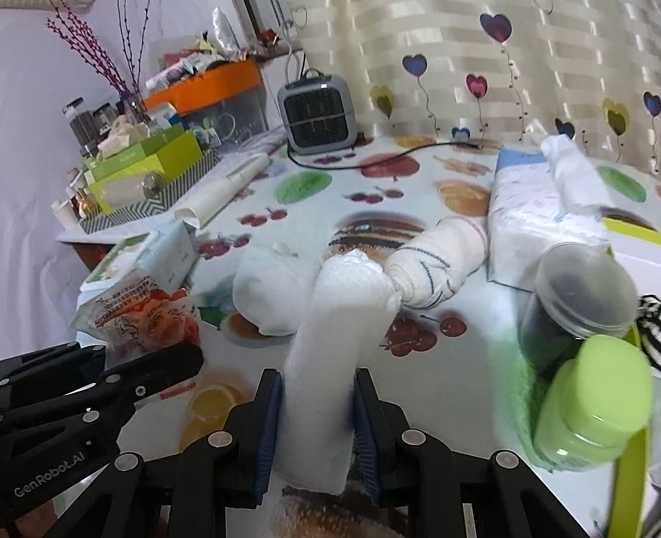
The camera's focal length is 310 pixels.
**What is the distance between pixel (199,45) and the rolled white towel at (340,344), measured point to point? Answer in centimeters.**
Best guess: 84.4 centimetres.

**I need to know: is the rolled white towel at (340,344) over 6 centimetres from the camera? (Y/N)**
Y

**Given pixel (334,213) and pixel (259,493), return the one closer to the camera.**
I'd say pixel (259,493).

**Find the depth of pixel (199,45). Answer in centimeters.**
Its depth is about 60.0 centimetres.

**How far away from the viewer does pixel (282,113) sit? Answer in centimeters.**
47.7 centimetres or so.

